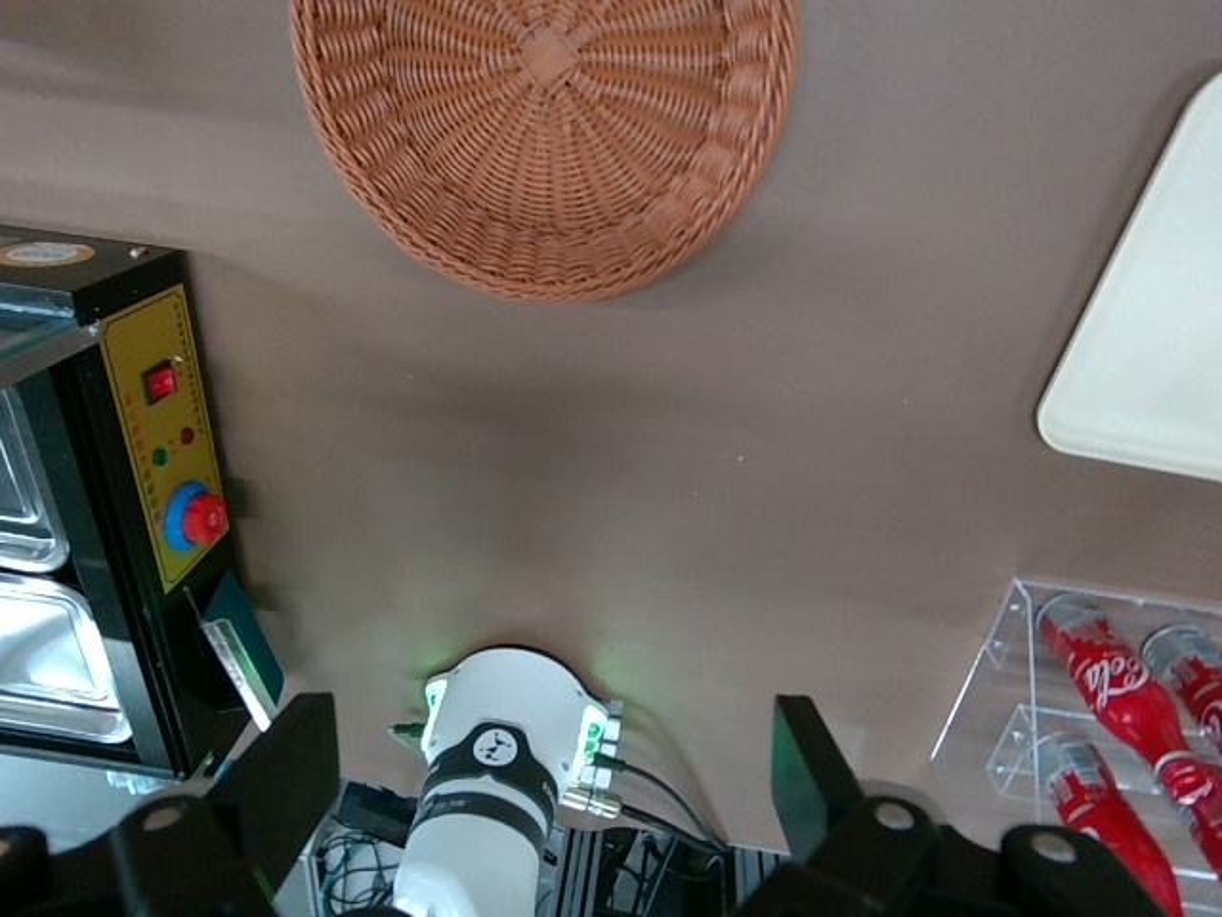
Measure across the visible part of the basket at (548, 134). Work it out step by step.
Physical span ≈ 27.6 cm
Edge pixels: (325, 150), (772, 150)
Apparent span = 772 - 325 = 447 px
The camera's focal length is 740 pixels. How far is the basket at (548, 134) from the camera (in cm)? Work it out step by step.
Depth = focal length * physical span / apparent span = 740 * 27.6 / 447 = 45.7 cm
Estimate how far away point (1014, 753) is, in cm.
73.1
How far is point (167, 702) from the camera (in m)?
0.64
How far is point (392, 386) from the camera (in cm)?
61.0
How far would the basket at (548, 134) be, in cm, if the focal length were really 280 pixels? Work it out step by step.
Depth = focal length * physical span / apparent span = 280 * 27.6 / 447 = 17.3 cm
